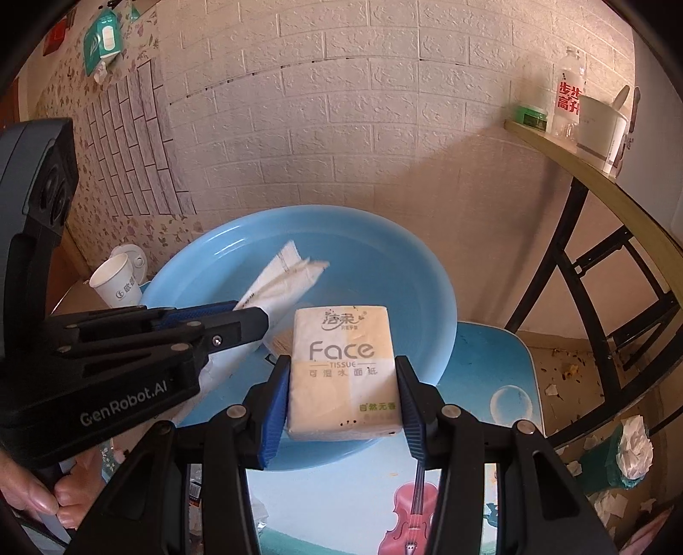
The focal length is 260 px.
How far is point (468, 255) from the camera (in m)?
0.649
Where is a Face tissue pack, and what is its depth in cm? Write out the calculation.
Location: (342, 378)
Edges: (290, 374), (395, 371)
Apparent size = √((395 − 290)² + (374 − 371)²) = 105 px
Actual size ≈ 4.5 cm
Depth = focal length × actual size ÷ apparent size = 260 × 4.5 ÷ 105 = 11.1 cm
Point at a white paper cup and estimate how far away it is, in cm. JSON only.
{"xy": [119, 291], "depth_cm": 25.6}
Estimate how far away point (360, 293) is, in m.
0.268
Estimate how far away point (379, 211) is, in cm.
63.3
